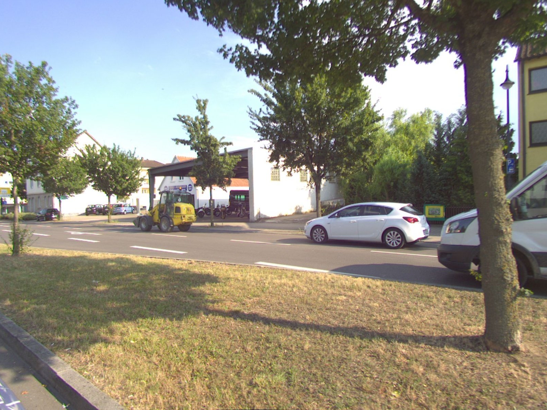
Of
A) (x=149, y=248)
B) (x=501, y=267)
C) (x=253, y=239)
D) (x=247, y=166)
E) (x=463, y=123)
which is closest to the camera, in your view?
(x=501, y=267)

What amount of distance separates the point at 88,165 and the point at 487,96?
106 ft

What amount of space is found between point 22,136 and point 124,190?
2111cm

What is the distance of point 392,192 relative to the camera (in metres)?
24.0

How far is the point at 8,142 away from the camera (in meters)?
7.89

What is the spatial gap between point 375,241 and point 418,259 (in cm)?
236

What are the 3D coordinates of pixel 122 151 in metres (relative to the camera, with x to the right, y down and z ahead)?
(-14.30, -4.92, 31.61)

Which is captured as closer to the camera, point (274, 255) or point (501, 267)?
point (501, 267)

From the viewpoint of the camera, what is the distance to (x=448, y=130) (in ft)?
72.1

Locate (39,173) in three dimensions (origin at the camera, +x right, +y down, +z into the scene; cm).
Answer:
(-670, -88, 940)

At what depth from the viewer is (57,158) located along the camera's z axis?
938cm

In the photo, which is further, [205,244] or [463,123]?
[463,123]

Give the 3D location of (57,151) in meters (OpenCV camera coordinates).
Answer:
(-5.71, -1.37, 8.75)

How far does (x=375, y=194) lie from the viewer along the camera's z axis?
2321 centimetres

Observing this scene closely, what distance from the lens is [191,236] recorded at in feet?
54.8

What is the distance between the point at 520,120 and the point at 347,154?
23.8 ft

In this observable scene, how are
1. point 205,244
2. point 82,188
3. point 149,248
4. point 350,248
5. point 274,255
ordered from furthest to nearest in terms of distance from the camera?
point 82,188 → point 205,244 → point 149,248 → point 350,248 → point 274,255

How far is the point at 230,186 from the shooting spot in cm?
2174

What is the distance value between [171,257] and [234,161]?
12438 millimetres

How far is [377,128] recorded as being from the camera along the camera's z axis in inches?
643

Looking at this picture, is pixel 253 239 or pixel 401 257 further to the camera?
pixel 253 239

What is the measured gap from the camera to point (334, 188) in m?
31.2

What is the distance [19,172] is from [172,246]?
5.29 m
